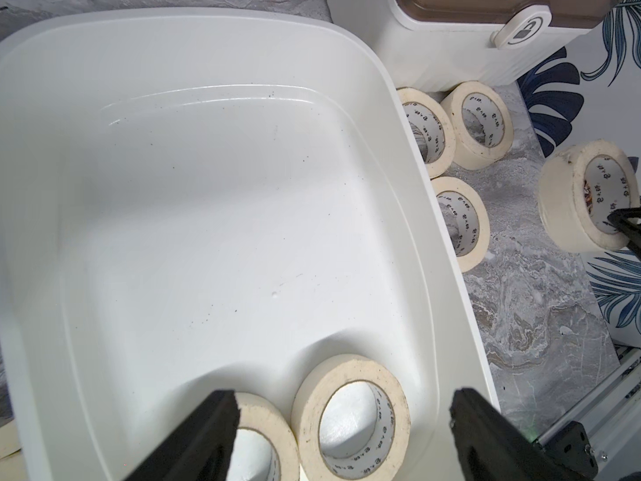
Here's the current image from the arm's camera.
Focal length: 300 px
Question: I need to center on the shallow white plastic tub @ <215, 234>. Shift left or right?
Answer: left

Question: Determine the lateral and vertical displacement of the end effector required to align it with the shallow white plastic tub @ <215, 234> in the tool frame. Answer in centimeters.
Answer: left 13.1 cm; down 4.1 cm

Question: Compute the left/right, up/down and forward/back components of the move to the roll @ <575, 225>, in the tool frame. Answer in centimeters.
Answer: right 25.2 cm; down 4.3 cm; forward 23.3 cm

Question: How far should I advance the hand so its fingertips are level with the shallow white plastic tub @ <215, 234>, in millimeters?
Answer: 208 mm

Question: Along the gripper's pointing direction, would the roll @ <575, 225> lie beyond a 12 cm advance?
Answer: yes

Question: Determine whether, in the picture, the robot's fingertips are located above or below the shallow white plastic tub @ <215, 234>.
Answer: below

